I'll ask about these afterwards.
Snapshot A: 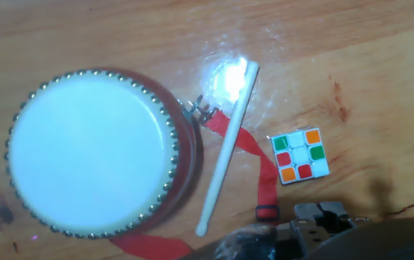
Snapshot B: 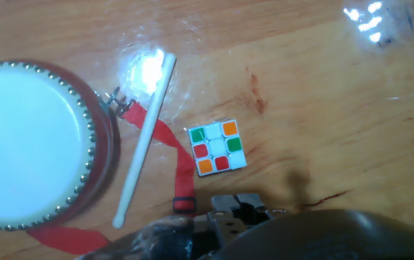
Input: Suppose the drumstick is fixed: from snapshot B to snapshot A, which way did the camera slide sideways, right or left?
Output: Left
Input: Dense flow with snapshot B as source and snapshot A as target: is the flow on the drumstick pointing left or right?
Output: Right
